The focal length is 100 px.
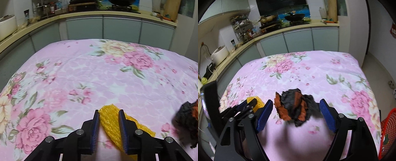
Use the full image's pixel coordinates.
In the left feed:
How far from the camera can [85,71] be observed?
21.3cm

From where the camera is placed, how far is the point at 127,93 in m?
0.17

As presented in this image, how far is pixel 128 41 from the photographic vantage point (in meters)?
0.93

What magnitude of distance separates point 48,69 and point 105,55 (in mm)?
144

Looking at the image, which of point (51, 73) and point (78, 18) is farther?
point (78, 18)

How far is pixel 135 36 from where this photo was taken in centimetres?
88.5

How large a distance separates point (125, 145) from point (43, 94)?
165mm

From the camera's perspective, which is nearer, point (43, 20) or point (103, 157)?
point (103, 157)

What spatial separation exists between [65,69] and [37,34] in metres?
0.59

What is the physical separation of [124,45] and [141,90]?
0.592ft

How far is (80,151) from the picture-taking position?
60mm

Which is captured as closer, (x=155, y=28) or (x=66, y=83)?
(x=66, y=83)

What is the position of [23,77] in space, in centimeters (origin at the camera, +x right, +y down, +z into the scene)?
(-19.6, -1.1, 20.8)

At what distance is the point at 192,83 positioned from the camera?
0.17 metres

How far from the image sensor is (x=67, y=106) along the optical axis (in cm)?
15.2

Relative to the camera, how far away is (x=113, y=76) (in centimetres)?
19.8

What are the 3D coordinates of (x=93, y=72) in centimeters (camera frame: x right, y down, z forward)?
(-1.2, -1.5, 20.8)
